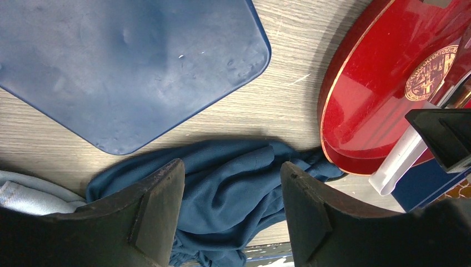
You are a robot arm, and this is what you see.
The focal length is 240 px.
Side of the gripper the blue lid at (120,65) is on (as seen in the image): left
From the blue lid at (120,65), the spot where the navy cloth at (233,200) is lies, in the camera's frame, 3 inches right, 5 inches down and 4 inches forward.
